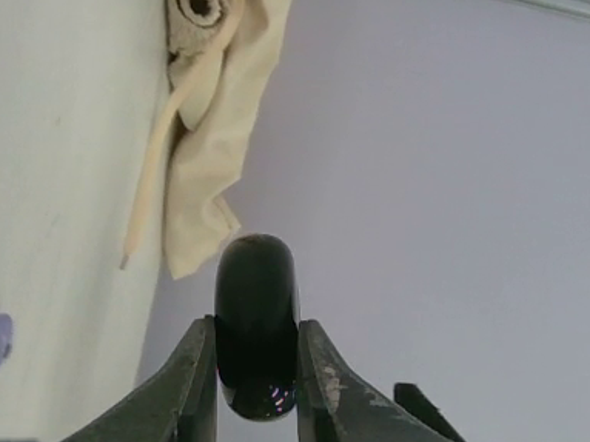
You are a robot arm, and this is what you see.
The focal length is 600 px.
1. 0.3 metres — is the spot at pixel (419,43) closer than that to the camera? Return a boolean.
False
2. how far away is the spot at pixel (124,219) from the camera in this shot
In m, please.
The camera is 0.476 metres from the spot at pixel (124,219).
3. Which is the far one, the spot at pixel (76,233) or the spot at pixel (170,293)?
The spot at pixel (170,293) lies farther out.
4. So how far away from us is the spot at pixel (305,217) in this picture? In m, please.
0.753 metres or so.
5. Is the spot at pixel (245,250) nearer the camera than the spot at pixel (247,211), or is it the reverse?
The spot at pixel (245,250).
